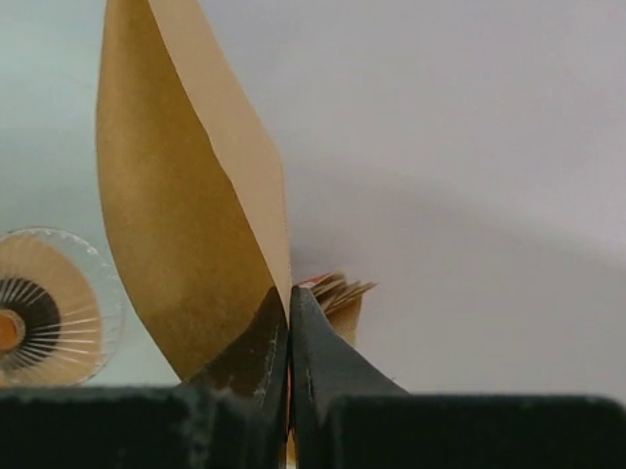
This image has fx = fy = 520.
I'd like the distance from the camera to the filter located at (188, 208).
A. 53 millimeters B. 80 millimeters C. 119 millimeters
C
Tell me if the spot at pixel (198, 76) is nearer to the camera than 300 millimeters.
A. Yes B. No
A
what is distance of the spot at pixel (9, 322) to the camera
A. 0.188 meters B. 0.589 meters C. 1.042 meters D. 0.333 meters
D
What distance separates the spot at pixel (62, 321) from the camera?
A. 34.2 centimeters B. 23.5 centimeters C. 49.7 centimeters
A
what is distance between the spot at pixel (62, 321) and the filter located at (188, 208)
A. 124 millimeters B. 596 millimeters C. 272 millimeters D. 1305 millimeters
C
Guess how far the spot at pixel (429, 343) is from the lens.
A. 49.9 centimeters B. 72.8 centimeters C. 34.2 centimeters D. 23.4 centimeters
B
